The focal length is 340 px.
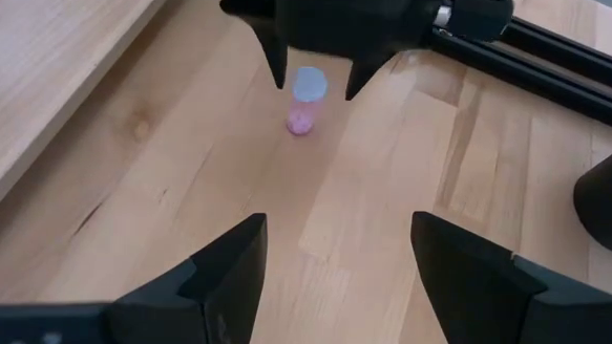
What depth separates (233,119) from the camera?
11.62 inches

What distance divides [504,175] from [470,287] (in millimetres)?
274

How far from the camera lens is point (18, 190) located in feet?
0.820

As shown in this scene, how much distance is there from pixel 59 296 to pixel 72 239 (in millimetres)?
38

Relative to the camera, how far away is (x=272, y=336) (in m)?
0.232

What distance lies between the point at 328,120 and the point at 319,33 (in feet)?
0.584

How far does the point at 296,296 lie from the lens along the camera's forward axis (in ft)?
0.801

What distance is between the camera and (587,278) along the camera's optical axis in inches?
10.84

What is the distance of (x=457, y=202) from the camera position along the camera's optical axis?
28.9 cm

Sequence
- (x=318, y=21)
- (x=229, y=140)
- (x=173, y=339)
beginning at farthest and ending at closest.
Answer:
(x=229, y=140), (x=318, y=21), (x=173, y=339)

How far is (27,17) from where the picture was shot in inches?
10.07

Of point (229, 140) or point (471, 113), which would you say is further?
point (471, 113)

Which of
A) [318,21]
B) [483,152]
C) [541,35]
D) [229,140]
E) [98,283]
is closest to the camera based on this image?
[318,21]

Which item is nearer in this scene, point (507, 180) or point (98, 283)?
point (98, 283)

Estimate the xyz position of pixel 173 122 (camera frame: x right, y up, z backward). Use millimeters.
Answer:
(-111, 42, -287)

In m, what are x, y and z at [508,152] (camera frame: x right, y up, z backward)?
(0.196, 0.019, -0.317)

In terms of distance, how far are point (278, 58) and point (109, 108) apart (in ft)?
0.528

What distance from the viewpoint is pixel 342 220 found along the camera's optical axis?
27.1 cm

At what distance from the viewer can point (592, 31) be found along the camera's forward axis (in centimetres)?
40.1

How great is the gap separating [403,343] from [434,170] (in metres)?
0.146

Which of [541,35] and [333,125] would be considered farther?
[541,35]

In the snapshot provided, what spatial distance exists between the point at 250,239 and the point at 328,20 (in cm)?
8.6

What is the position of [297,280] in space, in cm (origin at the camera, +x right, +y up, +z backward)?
(-0.6, -8.0, -24.9)
